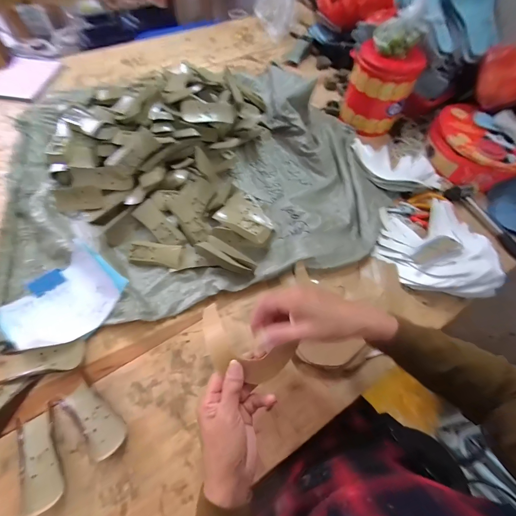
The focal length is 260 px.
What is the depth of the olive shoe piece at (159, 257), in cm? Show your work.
Endpoints: (129, 251), (181, 258)
Actual span ≈ 9.7 cm
Apparent span = √((181 − 129)² + (258 − 251)²) = 52 px
Distance from the camera = focal length × actual span / apparent span = 260 × 9.7 / 52 = 48.5 cm
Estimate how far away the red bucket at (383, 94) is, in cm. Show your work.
Endpoints: (417, 45), (367, 137)
Actual span ≈ 26.5 cm
Apparent span = √((417 − 367)² + (137 − 45)²) = 105 px
Distance from the camera = focal length × actual span / apparent span = 260 × 26.5 / 105 = 65.6 cm
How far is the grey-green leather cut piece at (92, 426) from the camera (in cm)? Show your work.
Endpoints: (77, 388), (115, 451)
Actual span ≈ 10.4 cm
Apparent span = √((115 − 77)² + (451 − 388)²) = 74 px
Distance from the camera = focal length × actual span / apparent span = 260 × 10.4 / 74 = 36.5 cm
